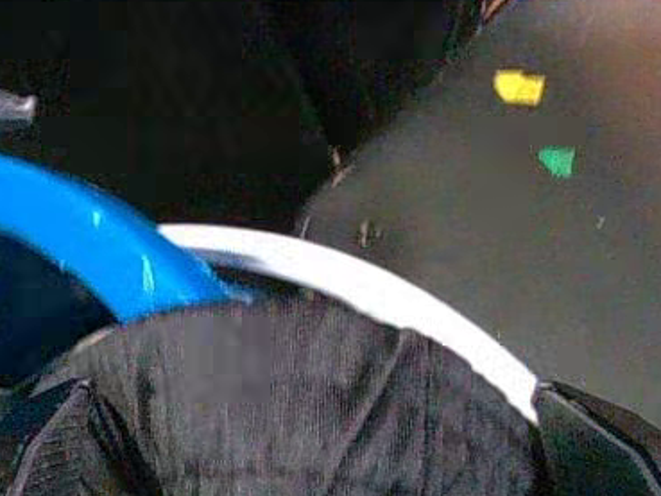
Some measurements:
### Does the surface at (475, 212) lie beyond 25 centimetres of the camera?
Yes.

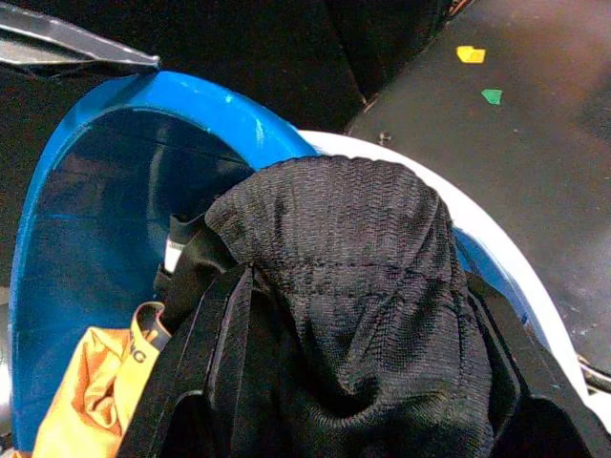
### Does the orange cloth seen at (86, 391) lie beyond 20 centimetres of the camera?
Yes.

